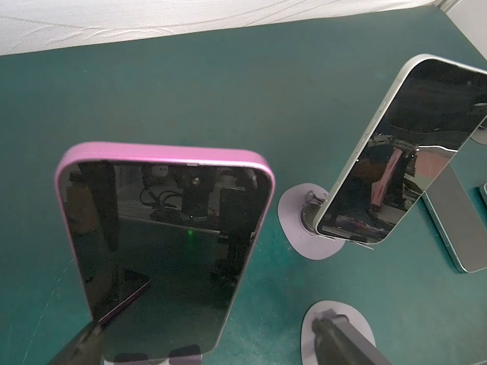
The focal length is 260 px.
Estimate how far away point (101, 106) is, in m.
0.292
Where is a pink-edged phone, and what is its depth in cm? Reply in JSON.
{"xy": [165, 209], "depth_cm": 8.8}
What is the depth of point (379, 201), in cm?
21.5
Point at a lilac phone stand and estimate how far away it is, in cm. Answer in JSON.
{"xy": [317, 247], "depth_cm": 28.7}
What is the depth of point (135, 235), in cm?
9.4
